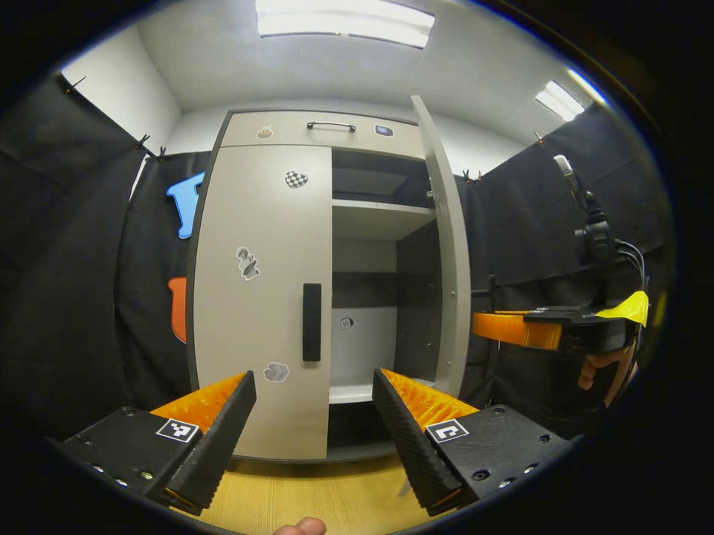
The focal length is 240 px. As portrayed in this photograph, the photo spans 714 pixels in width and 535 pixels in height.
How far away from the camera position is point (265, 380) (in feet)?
1.118

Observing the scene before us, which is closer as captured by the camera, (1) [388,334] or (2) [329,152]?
(2) [329,152]

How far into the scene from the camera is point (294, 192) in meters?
0.406

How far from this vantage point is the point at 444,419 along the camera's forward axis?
7.9cm

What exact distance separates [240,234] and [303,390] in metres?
0.328

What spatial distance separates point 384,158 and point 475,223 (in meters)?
0.828

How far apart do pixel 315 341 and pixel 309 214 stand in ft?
0.804

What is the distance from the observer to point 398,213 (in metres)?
0.479

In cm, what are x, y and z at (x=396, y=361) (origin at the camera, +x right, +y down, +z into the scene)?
(13.0, 32.5, 67.4)

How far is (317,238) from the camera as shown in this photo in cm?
40.1

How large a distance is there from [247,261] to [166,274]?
1.992 feet

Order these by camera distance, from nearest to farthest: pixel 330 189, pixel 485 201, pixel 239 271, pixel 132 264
pixel 239 271 < pixel 330 189 < pixel 132 264 < pixel 485 201

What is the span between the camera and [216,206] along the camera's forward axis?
36.3cm

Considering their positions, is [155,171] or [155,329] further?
[155,171]

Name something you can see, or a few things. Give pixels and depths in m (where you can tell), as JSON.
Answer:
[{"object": "wooden floor", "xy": [309, 498]}, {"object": "inner shelves", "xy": [379, 212], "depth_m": 0.474}, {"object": "slim bar handle", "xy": [331, 125], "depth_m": 0.458}, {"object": "black vertical handle", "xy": [312, 322], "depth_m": 0.347}]

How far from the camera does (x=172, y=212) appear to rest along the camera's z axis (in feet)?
2.408

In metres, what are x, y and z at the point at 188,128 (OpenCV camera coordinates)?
(-1.303, -1.319, 1.250)

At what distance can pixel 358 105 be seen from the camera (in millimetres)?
1624
